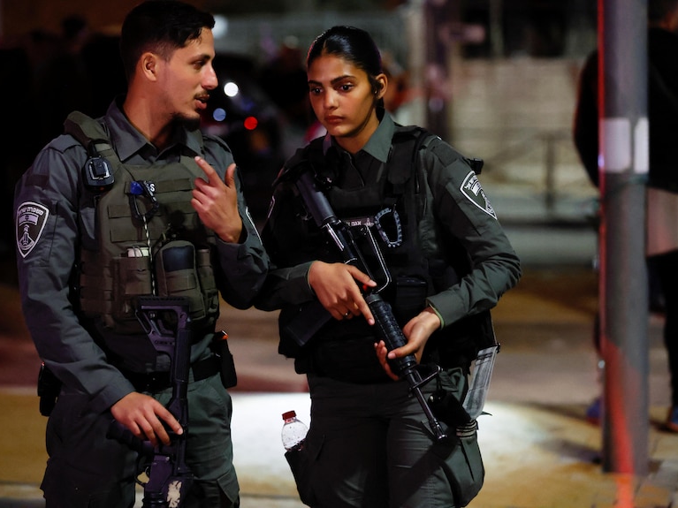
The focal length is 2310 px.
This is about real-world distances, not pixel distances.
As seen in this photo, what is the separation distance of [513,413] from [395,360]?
6205mm

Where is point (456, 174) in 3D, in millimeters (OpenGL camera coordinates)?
(343, 232, -6738)

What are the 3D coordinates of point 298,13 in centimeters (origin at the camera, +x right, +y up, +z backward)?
(-100, 590, -5672)

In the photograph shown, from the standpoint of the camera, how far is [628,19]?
10.2m

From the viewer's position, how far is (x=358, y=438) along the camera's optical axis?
22.7 ft

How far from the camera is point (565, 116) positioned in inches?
1651

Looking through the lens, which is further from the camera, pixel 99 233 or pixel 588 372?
pixel 588 372

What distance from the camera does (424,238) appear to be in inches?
268

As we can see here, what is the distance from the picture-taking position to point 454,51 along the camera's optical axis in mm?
44435

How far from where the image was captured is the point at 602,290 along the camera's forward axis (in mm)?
10709

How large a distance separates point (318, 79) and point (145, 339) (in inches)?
38.6

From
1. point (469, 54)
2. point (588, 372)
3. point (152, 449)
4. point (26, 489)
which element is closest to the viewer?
point (152, 449)

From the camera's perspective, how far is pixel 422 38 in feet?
149

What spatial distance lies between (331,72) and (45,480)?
4.71 feet

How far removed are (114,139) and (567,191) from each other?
27780mm

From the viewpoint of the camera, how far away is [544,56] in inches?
1835

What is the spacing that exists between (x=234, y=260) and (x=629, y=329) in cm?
445

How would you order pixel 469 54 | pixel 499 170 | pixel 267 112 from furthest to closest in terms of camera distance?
1. pixel 469 54
2. pixel 499 170
3. pixel 267 112

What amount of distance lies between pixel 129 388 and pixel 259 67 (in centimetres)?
3692

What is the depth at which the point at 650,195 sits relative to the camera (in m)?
10.6

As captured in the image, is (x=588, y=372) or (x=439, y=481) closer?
(x=439, y=481)

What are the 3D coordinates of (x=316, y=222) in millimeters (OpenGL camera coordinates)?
(-68, 94, -6828)

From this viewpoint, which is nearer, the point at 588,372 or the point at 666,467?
the point at 666,467
